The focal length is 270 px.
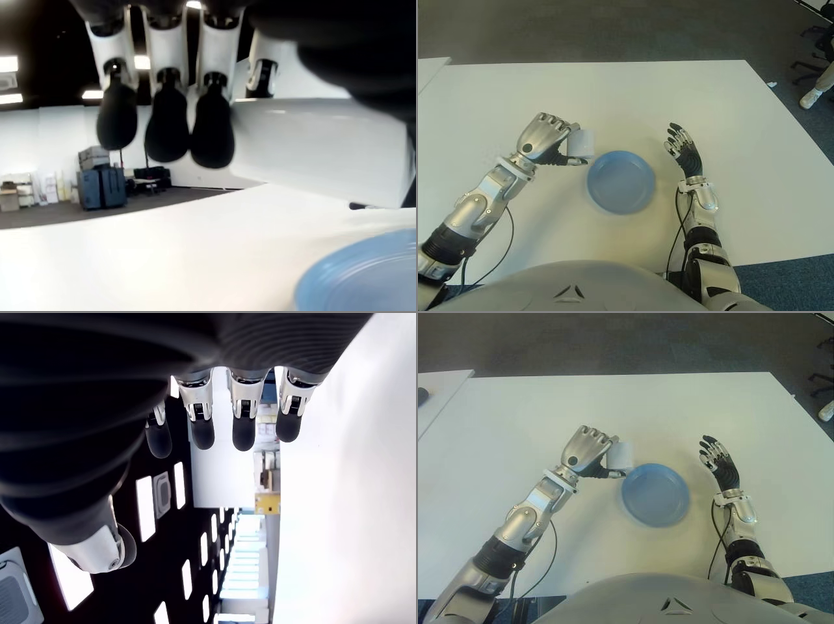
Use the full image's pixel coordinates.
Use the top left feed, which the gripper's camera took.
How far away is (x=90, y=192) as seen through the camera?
460.8 cm

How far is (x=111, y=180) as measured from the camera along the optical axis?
15.615 feet

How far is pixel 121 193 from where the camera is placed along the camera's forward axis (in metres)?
4.874
